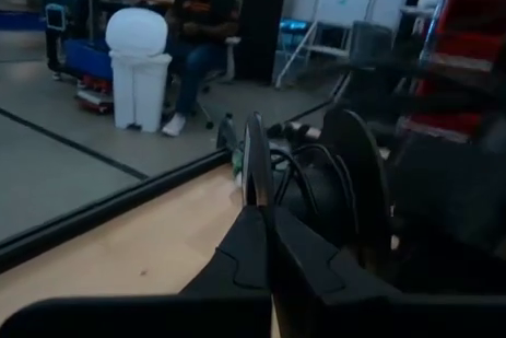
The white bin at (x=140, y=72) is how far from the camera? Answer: 105.4 in
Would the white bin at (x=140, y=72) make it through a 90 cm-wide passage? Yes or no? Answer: yes
